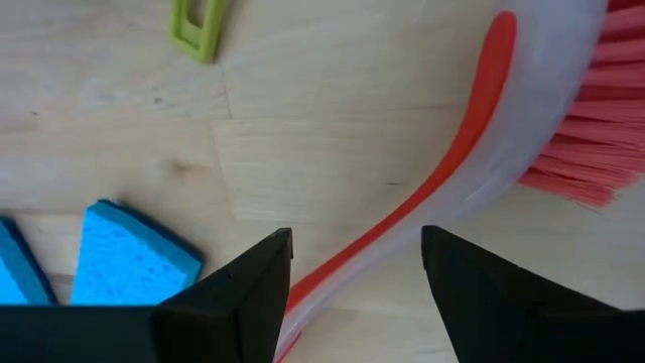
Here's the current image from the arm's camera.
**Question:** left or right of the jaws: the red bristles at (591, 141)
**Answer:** In this image, the red bristles at (591, 141) sits on the gripper's right.

